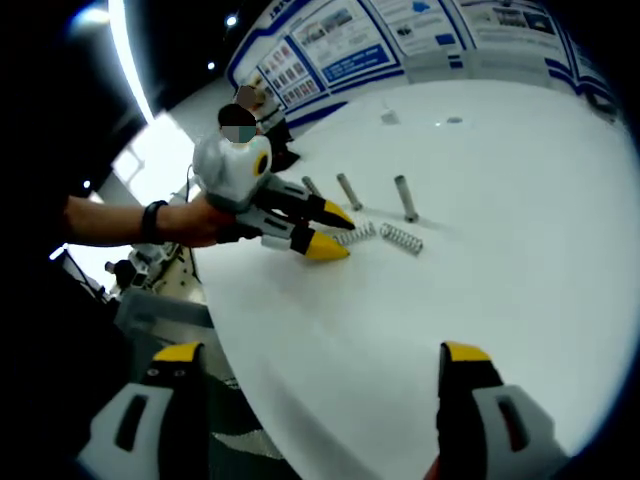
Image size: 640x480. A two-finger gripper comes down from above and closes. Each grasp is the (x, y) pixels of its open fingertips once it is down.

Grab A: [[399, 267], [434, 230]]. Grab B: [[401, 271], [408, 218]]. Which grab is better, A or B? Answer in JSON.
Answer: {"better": "A", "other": "blocked"}

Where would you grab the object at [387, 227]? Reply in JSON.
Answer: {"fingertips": [[375, 227], [431, 252]]}

